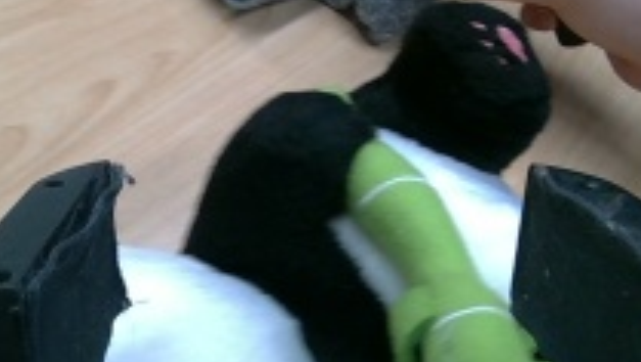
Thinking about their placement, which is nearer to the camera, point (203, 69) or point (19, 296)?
point (19, 296)

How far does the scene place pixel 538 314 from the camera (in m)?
0.099

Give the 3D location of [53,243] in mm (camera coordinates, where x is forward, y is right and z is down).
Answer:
(76, -31, 7)

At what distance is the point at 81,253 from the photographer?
0.079 metres

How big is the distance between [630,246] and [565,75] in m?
0.378

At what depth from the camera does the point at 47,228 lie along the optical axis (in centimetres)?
7.6

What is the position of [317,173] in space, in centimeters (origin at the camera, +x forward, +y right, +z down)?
(17.7, -0.1, -0.2)

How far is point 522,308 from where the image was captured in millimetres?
104

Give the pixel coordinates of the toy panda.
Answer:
[323,292]

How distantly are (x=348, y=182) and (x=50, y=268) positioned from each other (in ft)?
0.370

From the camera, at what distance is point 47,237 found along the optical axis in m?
0.074

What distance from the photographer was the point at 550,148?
37.8 cm

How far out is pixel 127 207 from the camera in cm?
26.2

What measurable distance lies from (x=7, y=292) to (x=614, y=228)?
0.229 ft

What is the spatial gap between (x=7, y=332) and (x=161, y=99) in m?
0.251

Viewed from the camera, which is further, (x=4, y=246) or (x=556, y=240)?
(x=556, y=240)

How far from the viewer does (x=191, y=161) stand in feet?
0.948

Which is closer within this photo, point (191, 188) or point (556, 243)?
point (556, 243)
